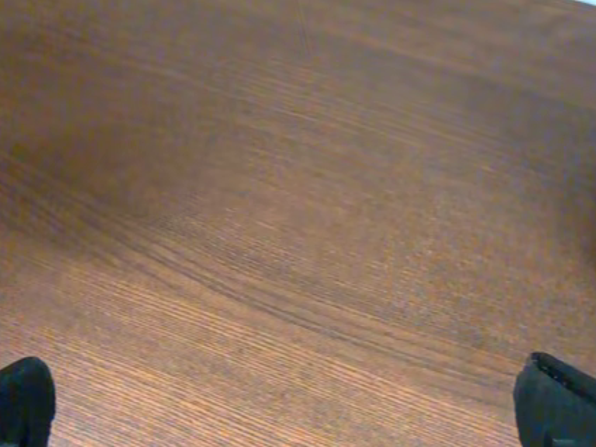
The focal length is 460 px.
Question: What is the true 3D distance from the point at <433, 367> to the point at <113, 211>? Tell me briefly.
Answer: A string stretched from the point at <433, 367> to the point at <113, 211> would measure 0.241 m.

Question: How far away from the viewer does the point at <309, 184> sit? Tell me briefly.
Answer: Looking through the camera, the point at <309, 184> is about 0.343 m away.

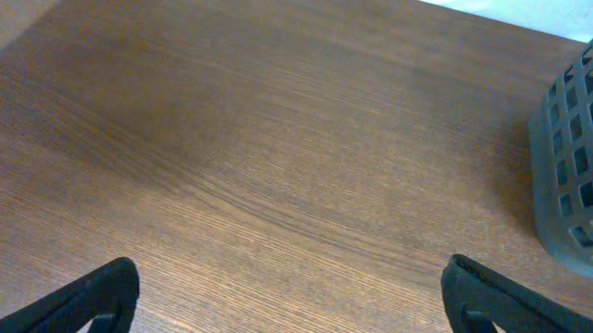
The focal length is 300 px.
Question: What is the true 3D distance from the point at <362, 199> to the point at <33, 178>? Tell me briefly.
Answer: A string stretched from the point at <362, 199> to the point at <33, 178> would measure 0.334 m.

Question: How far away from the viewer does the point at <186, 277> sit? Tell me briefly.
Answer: Looking through the camera, the point at <186, 277> is about 0.265 m away.

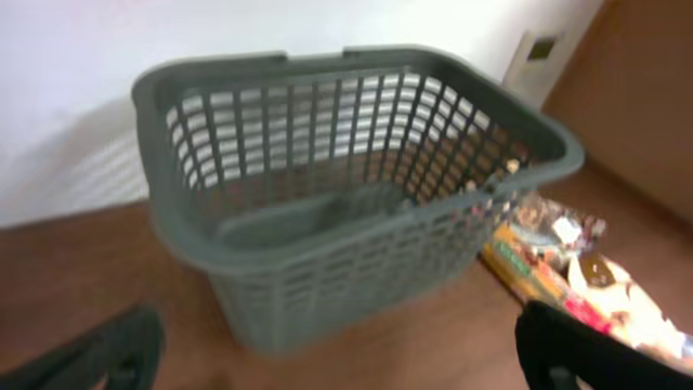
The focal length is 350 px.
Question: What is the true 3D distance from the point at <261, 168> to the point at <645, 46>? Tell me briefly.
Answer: A string stretched from the point at <261, 168> to the point at <645, 46> would measure 0.886 m.

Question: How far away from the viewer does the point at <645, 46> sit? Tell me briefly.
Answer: Looking through the camera, the point at <645, 46> is about 0.780 m away.

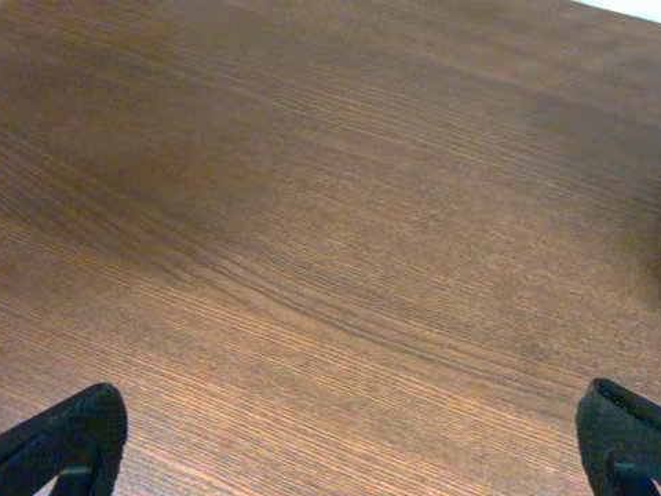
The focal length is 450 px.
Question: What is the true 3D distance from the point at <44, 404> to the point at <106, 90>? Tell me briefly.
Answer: A string stretched from the point at <44, 404> to the point at <106, 90> would measure 0.259 m.

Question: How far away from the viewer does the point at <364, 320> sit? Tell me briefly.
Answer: Looking through the camera, the point at <364, 320> is about 0.295 m away.

